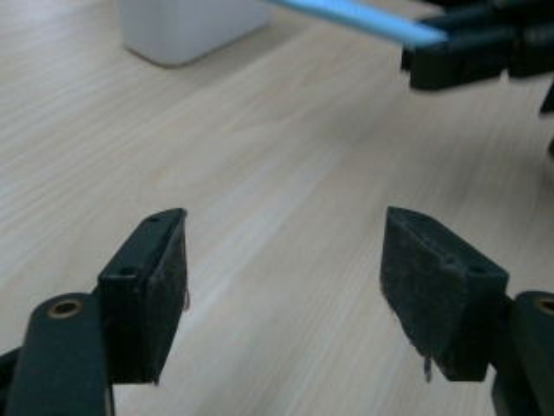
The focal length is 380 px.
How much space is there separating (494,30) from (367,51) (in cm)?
20.6

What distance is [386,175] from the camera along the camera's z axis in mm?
243

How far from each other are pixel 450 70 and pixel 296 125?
4.56 inches

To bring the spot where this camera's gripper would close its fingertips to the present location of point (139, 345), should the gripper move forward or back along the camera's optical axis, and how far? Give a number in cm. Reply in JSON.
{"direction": "back", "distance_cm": 4.7}

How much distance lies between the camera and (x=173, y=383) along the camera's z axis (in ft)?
0.472

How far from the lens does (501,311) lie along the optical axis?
6.7cm

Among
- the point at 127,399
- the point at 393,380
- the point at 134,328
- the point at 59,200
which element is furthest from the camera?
the point at 59,200

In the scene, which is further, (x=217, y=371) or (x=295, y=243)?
(x=295, y=243)

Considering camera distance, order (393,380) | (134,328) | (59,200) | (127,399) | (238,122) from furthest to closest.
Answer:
(238,122), (59,200), (393,380), (127,399), (134,328)

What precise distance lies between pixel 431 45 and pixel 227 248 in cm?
13.1

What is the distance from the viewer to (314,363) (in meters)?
0.158

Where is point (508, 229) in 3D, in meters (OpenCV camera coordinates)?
(0.135, 0.013, 0.227)

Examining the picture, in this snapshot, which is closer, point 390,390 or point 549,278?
point 390,390

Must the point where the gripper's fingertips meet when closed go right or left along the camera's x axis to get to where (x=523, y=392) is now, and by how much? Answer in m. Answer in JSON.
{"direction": "right", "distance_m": 0.037}

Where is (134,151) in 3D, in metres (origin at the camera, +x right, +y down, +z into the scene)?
(-0.087, -0.034, 0.225)

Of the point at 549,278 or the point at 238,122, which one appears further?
the point at 238,122

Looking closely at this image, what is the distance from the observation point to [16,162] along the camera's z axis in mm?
206

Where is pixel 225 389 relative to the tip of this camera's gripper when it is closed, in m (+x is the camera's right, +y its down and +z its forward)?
(-0.023, 0.063, 0.032)

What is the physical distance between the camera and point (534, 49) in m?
0.161

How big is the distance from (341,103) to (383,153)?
5.9 cm

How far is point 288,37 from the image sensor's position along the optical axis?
1.166 feet

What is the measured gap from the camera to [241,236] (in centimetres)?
19.5

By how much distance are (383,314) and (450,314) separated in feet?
0.371

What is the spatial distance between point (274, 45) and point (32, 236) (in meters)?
0.257

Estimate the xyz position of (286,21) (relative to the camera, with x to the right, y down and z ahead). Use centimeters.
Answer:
(0.9, -18.7, 37.8)

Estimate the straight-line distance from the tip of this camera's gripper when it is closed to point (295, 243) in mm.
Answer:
84

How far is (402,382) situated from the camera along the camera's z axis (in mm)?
158
